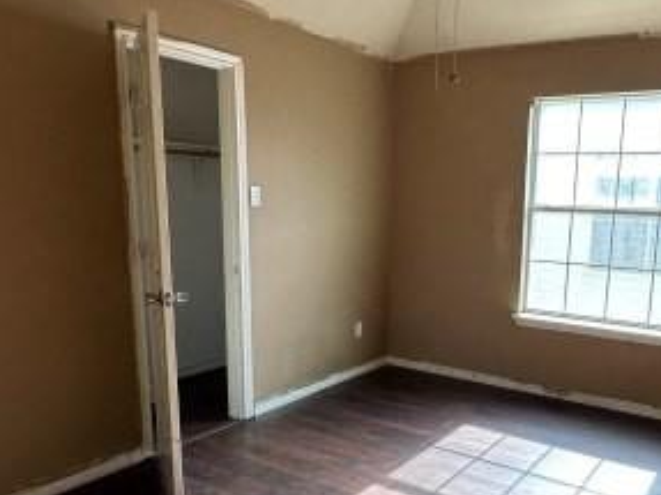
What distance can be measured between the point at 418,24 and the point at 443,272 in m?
1.72

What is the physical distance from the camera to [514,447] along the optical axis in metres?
3.09

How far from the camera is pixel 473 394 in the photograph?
13.1ft

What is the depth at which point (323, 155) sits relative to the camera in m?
4.08

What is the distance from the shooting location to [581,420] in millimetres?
3448

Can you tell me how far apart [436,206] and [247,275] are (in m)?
1.57

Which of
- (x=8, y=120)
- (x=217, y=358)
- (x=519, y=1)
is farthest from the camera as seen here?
(x=217, y=358)

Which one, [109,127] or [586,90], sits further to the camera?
[586,90]

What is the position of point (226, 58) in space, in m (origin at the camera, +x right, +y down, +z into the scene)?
(-0.49, -0.97, 3.45)

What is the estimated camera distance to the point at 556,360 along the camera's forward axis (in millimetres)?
3867

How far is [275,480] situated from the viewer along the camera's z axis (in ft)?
9.42

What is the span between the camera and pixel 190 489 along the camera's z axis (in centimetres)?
283

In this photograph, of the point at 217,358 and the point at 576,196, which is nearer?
the point at 576,196

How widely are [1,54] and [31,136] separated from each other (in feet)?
1.02

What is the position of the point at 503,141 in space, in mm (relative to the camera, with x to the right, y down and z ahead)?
(1220, -711, 4061)

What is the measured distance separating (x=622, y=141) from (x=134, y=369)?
313 centimetres

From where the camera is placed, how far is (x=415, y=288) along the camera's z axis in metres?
4.61

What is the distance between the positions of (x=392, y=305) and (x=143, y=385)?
2163 mm

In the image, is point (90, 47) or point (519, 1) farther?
point (519, 1)

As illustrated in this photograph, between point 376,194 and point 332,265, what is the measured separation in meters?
0.68

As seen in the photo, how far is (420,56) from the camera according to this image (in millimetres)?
4414

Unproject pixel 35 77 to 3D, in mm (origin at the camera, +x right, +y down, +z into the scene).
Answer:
(-1132, -656, 2753)

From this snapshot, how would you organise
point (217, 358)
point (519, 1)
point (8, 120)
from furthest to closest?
point (217, 358) → point (519, 1) → point (8, 120)
